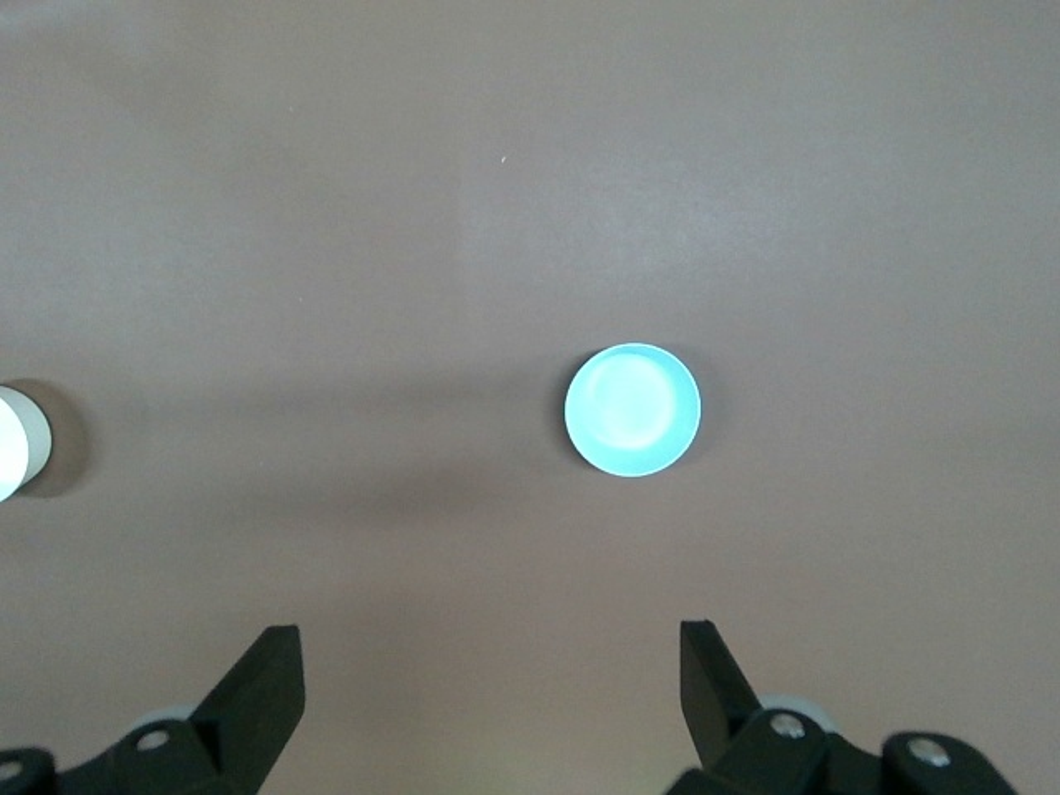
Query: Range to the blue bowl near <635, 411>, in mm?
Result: 606 mm
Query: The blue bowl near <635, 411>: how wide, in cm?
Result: 12.5 cm
